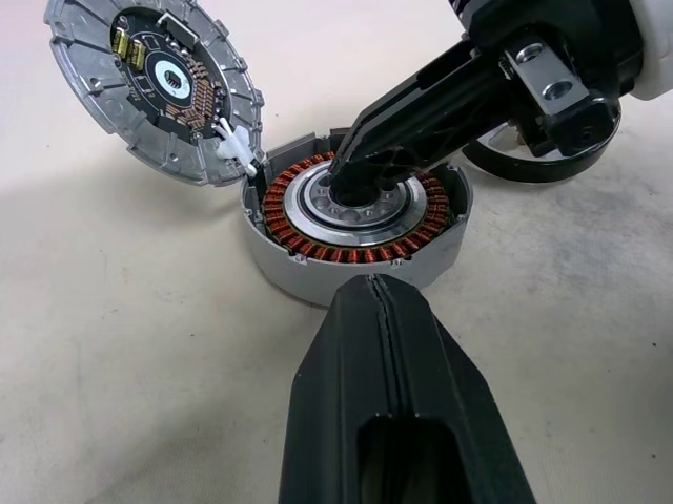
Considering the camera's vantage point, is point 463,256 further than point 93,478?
Yes

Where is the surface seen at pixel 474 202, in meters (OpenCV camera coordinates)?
(0.069, -0.026, 0.205)

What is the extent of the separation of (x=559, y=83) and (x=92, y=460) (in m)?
0.17

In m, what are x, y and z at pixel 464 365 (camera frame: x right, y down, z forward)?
(0.021, 0.018, 0.067)

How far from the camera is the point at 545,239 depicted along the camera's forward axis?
184 mm

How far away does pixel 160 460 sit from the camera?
0.12 meters

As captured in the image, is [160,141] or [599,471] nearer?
[599,471]

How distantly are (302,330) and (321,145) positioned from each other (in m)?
0.09

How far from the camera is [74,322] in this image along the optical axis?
0.16 meters

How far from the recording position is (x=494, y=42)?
0.12 metres

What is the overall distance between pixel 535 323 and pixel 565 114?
81mm

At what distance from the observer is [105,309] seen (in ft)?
0.54

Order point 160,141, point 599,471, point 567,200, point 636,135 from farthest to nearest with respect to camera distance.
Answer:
point 636,135 > point 567,200 > point 160,141 > point 599,471

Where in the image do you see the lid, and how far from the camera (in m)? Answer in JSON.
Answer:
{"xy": [159, 85], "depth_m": 0.156}

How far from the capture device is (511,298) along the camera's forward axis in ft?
0.53

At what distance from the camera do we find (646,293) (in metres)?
0.16

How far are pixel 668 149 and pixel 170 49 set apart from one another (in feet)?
0.86

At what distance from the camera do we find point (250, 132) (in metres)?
0.19
